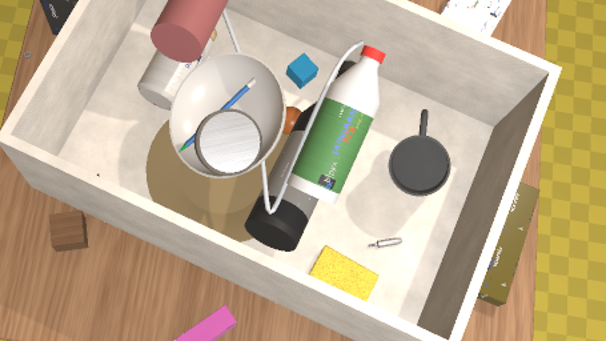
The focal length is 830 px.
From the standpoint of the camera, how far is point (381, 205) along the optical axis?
4.074 feet

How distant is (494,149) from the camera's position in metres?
1.213

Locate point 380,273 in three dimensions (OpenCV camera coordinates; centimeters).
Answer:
(11.1, 14.9, 121.3)

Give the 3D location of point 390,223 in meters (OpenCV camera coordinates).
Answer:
(0.129, 0.077, 1.236)

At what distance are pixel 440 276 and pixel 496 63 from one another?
30.6 cm

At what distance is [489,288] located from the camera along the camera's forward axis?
119.3cm

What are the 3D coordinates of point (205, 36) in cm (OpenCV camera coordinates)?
(-13.0, -17.9, 110.3)

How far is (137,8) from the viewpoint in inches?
49.86

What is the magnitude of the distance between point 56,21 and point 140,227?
1.151 feet

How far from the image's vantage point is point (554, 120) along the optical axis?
7.771 feet

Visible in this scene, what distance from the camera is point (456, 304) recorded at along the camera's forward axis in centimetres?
102.2

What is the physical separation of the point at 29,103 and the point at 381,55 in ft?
1.455

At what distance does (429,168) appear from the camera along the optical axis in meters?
1.215

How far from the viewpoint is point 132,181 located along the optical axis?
1.208 metres

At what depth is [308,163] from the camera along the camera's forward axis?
1.045 metres
